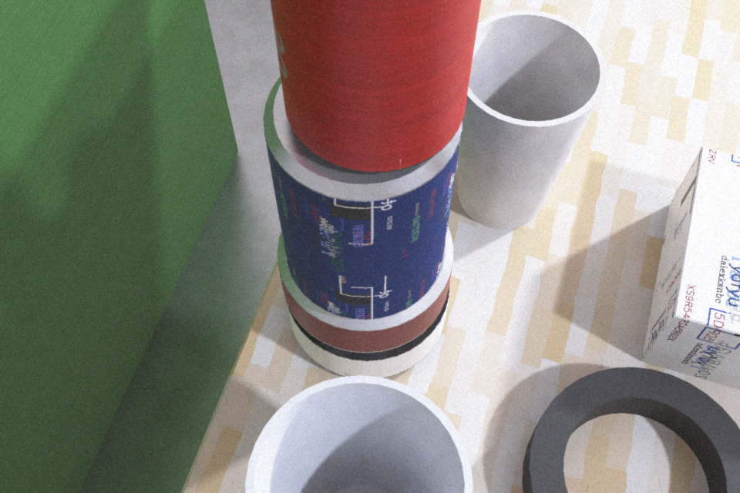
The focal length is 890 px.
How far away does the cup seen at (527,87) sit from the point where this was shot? Around 480 millimetres.
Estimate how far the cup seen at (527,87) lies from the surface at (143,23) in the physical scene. Around 635 millimetres.
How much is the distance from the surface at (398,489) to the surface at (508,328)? Around 110 millimetres.
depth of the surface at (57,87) Around 853 millimetres.
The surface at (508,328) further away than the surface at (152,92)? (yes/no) No.
